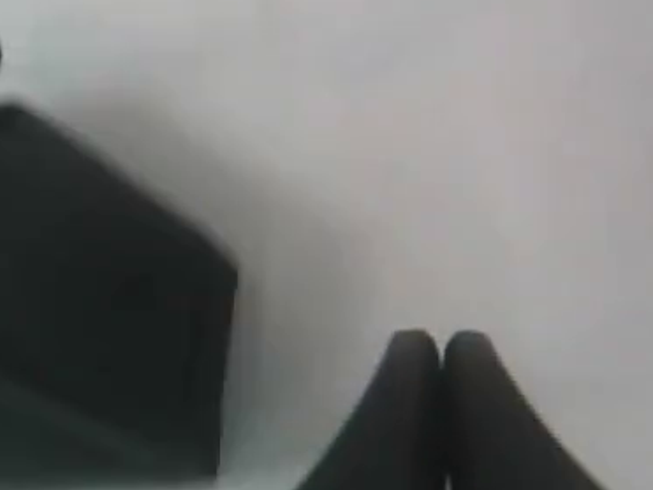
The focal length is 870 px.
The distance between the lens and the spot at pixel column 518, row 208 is 33 cm.
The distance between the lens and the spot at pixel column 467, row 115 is 36 cm.
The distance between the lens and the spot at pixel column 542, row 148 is 34 cm.
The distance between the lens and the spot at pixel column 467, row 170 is 35 cm.
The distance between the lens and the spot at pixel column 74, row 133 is 44 cm.
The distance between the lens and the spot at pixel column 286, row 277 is 35 cm.
